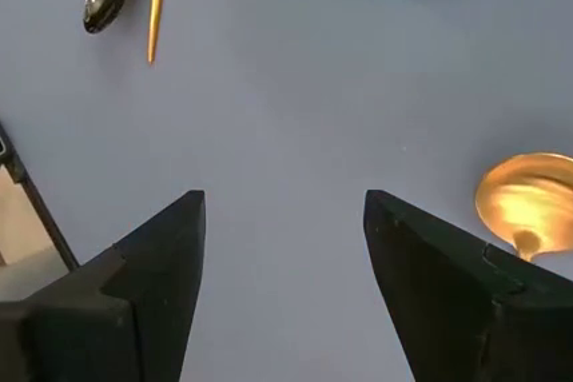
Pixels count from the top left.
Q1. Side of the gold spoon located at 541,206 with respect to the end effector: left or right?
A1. Right.

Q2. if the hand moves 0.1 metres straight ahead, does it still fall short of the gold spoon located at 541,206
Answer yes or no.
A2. No.

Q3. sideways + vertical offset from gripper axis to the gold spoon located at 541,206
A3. Right 0.111 metres and down 0.035 metres.

